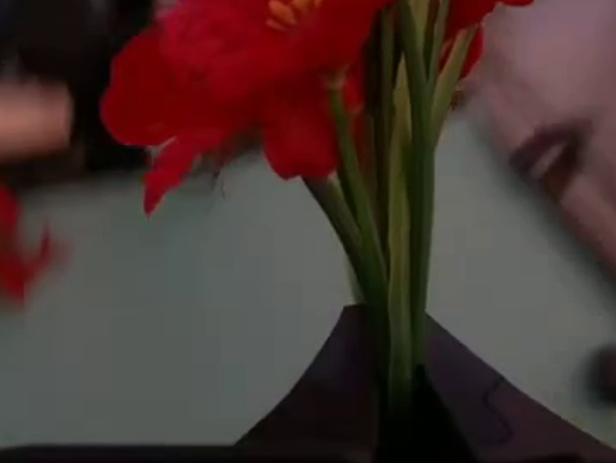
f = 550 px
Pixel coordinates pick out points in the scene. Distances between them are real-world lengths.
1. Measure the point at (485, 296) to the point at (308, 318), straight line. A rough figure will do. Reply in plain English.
A straight line from the point at (485, 296) to the point at (308, 318) would be 5 in long.
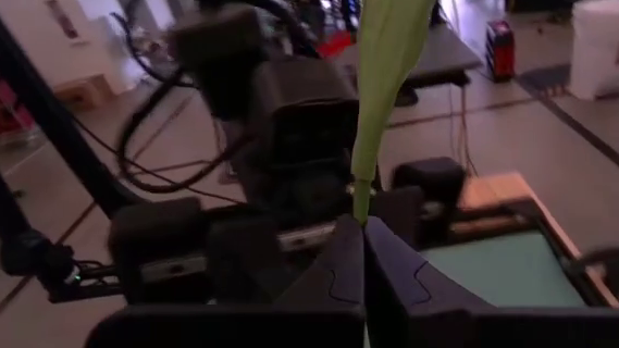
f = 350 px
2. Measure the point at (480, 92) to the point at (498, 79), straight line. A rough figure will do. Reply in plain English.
A straight line from the point at (480, 92) to the point at (498, 79) would be 10 in long.
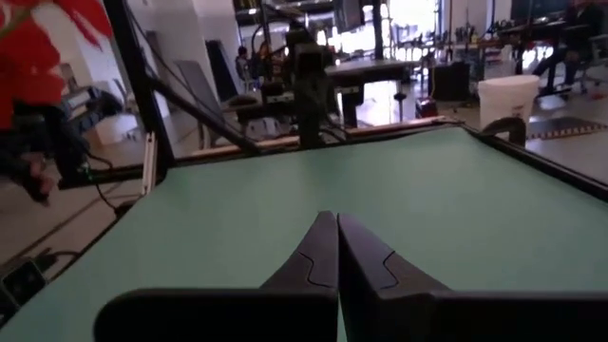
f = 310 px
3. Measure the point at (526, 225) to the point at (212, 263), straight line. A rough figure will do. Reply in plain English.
A straight line from the point at (526, 225) to the point at (212, 263) would be 15 in long.
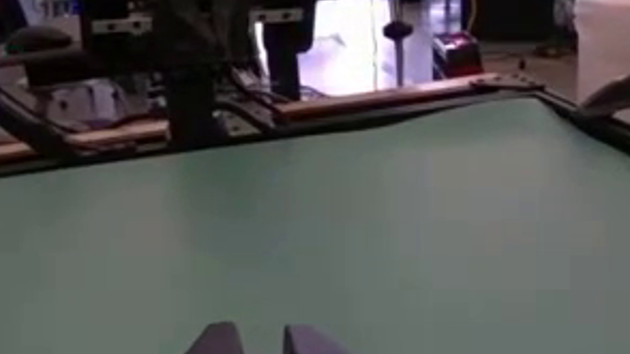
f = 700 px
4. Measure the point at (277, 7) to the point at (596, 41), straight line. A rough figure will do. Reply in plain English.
A straight line from the point at (277, 7) to the point at (596, 41) would be 102 in long.
